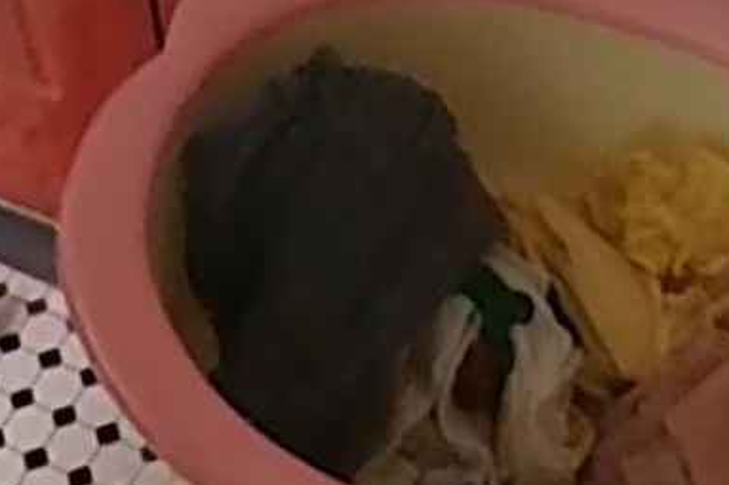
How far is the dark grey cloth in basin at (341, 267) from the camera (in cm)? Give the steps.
Edges: (412, 78), (226, 401)
True size ≈ 13.0 cm
Size in the image = √((412 − 226)² + (401 − 78)²) = 373 px
Focal length ≈ 1500 px
Depth = focal length × true size / size in the image = 1500 × 13.0 / 373 = 52.3 cm
